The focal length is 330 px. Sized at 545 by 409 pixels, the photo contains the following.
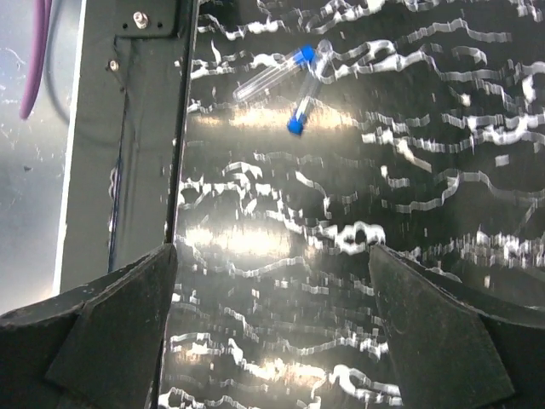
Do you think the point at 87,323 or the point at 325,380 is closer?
the point at 87,323

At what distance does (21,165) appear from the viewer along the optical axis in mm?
374

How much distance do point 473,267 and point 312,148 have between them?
172mm

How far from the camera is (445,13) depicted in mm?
287

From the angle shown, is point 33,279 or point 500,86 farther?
point 33,279

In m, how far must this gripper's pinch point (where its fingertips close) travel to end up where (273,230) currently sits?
0.17

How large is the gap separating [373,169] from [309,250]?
94 millimetres

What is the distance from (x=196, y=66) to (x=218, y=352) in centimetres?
28.6

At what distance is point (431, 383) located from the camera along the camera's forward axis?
90mm

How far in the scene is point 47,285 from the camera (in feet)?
1.20

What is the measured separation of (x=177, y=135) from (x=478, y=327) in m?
0.32

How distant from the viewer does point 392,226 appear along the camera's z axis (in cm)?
29.4

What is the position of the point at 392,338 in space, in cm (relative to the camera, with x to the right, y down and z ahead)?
(4.2, 4.7, 11.9)

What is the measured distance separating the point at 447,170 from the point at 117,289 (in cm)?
27.7

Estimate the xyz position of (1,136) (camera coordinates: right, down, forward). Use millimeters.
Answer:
(-317, -82, 381)

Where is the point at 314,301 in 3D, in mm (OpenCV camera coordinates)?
(36, 86, 307)

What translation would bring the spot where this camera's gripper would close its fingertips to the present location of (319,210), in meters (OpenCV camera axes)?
(0.042, -0.017, 0.158)

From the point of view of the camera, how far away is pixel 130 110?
1.135ft

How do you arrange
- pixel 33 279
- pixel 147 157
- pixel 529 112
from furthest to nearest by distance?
pixel 33 279, pixel 147 157, pixel 529 112

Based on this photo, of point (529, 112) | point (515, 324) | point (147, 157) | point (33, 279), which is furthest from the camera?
point (33, 279)

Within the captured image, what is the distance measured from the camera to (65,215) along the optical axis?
361 mm

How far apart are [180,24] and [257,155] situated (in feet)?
0.52

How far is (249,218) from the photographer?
0.32 m

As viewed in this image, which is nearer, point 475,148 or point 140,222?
point 475,148

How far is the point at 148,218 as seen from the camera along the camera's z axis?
341 millimetres

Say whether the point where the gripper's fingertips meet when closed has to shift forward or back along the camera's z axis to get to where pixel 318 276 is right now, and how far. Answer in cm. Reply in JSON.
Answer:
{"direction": "forward", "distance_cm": 15.7}

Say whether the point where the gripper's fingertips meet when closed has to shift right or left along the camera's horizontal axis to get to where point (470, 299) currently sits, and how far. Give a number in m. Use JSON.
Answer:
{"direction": "right", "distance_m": 0.051}
